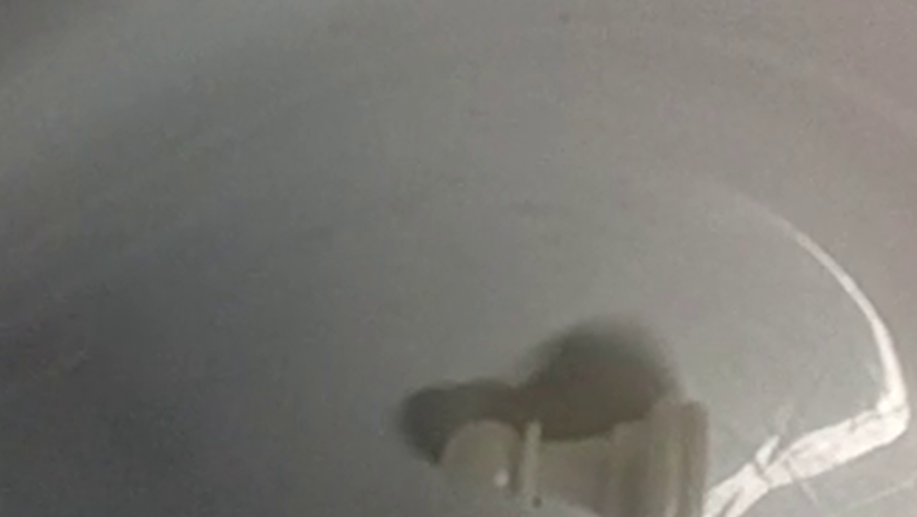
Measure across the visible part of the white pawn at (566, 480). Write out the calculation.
Physical size ~ 2.3 cm
Endpoints: (461, 480), (703, 480)
Size in the image = 703 - 461 = 242 px
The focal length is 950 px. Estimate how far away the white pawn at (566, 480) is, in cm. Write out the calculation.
Distance = focal length * physical size / size in the image = 950 * 2.3 / 242 = 9.0 cm
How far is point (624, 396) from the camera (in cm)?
9.1
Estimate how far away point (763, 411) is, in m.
0.092
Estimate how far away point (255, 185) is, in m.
0.082
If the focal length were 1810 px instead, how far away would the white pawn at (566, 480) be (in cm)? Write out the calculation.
Distance = focal length * physical size / size in the image = 1810 * 2.3 / 242 = 17.2 cm
